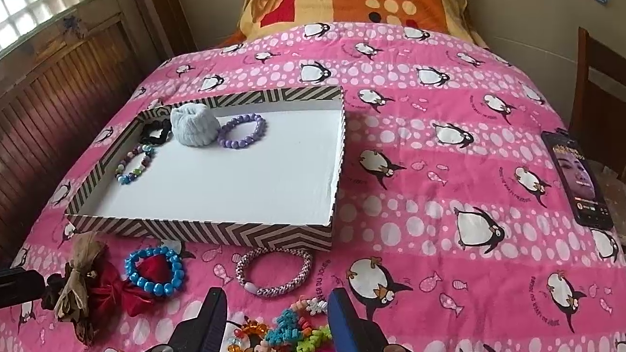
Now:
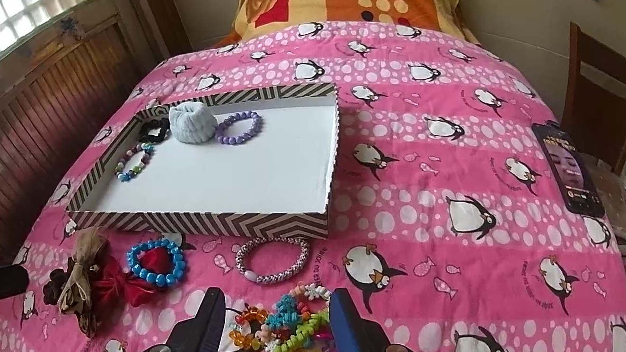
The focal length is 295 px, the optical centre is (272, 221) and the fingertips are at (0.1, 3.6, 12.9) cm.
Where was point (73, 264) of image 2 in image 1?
[70, 269]
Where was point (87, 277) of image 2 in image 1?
[84, 284]
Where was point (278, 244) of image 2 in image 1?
[280, 255]
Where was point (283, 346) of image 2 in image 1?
out of view
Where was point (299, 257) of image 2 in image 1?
[302, 269]
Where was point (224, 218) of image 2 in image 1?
[224, 228]
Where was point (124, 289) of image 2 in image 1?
[121, 298]
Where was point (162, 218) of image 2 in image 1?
[160, 225]
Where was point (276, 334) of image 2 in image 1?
[276, 350]
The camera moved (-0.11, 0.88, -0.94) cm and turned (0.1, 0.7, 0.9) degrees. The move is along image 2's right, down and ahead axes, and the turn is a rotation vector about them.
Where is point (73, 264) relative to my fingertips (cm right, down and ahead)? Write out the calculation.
Match in image 1: (70, 269)
Lens distortion: too large to triangulate
Depth by eye ≈ 26.1 cm
Right of the camera ≈ -21.4 cm
Down from the camera ≈ 4.5 cm
From the fingertips = (right, down, depth) - fingertips = (-21.4, 4.5, 26.1) - (0.1, 3.6, 12.9) = (-21.5, 0.9, 13.2) cm
Between the fingers? no
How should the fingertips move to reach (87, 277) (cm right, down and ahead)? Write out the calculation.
Match in image 1: (84, 284)
Lens distortion: too large to triangulate
Depth by eye ≈ 24.9 cm
Right of the camera ≈ -18.5 cm
Down from the camera ≈ 5.6 cm
From the fingertips = (right, down, depth) - fingertips = (-18.5, 5.6, 24.9) - (0.1, 3.6, 12.9) = (-18.6, 2.0, 12.0) cm
Between the fingers? no
